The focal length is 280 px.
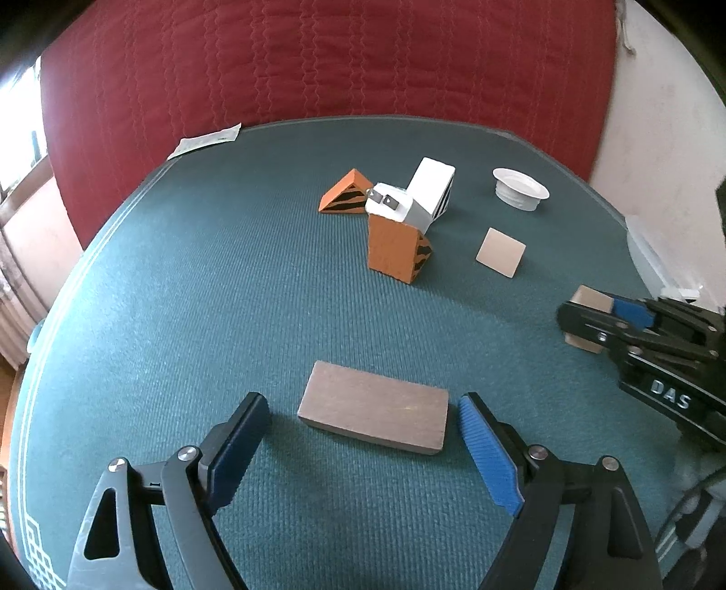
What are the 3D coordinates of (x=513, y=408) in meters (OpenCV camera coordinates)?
(0.074, 0.047, 0.120)

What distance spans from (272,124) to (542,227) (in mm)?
573

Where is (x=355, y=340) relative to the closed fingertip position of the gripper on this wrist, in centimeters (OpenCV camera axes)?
(-0.4, -2.1, 1.4)

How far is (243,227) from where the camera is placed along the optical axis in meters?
0.216

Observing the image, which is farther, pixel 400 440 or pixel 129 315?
pixel 129 315

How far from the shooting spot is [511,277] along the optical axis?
17.7 centimetres

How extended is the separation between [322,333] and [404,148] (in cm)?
33.0

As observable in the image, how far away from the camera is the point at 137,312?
0.507ft

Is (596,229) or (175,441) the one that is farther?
(596,229)

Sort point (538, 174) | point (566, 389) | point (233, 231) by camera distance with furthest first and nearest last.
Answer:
point (538, 174)
point (233, 231)
point (566, 389)

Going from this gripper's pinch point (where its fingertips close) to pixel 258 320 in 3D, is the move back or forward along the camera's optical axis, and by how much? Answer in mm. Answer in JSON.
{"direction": "forward", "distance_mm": 21}

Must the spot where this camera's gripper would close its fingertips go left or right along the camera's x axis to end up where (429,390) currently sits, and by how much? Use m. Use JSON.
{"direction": "right", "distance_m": 0.027}

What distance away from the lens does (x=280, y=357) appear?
0.450 feet

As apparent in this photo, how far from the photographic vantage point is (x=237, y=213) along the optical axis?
0.231 metres

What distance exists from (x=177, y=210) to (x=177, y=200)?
0.037 meters

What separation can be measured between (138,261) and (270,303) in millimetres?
163

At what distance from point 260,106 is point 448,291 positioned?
2.011 feet

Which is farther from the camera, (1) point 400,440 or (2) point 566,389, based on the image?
(2) point 566,389

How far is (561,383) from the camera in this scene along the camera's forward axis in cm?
12.7

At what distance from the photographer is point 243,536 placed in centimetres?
7.9

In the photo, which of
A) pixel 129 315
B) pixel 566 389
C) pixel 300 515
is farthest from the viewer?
pixel 129 315

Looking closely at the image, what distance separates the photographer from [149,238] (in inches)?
8.58

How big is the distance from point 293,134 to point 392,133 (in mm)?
177

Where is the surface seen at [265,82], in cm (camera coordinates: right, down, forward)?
(-21.7, -50.8, 42.9)

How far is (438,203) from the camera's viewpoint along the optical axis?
20.4 centimetres

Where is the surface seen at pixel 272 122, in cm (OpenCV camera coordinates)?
(-20.9, -43.6, 50.2)

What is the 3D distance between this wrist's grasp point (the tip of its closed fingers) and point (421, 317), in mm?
52
